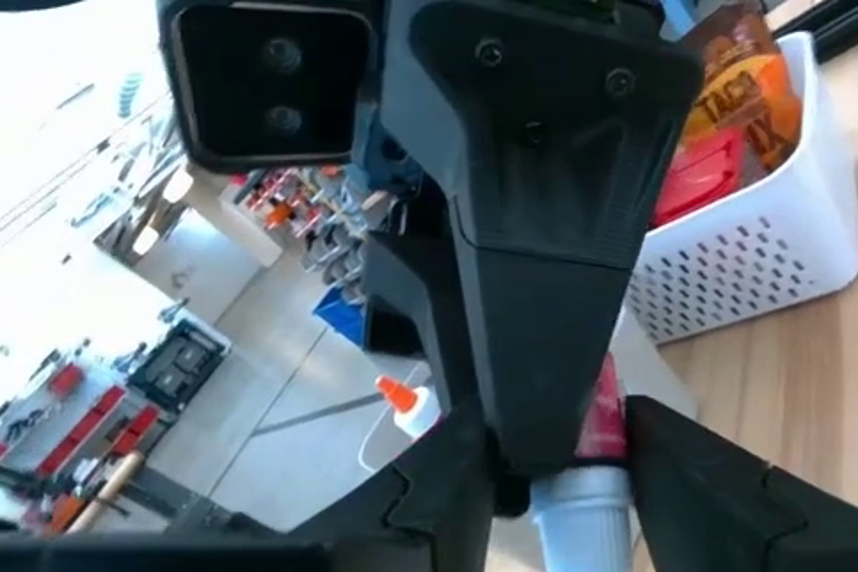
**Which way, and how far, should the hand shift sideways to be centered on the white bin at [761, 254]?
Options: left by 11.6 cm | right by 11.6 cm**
right by 11.6 cm

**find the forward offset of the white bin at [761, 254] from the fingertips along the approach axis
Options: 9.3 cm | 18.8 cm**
18.8 cm

